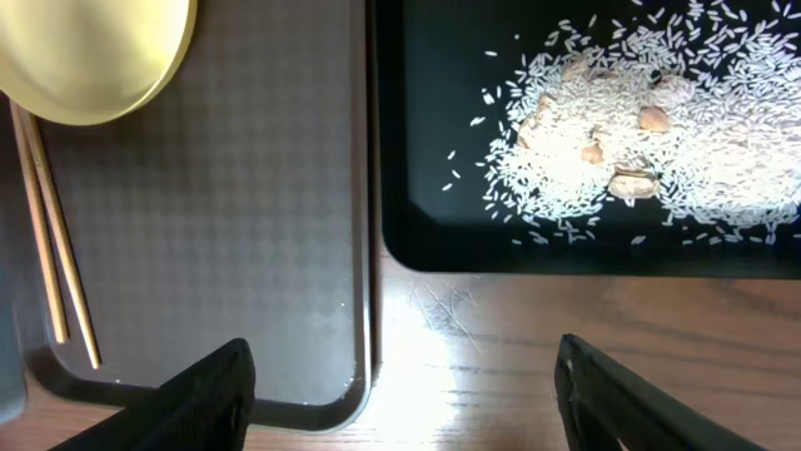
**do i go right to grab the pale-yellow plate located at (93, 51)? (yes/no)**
No

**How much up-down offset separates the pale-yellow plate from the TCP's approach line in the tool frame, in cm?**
Up 6.3 centimetres

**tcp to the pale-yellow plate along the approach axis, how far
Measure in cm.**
24.5 centimetres

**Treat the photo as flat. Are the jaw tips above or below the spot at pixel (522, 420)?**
Above

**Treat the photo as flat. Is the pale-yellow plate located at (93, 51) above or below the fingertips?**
Above

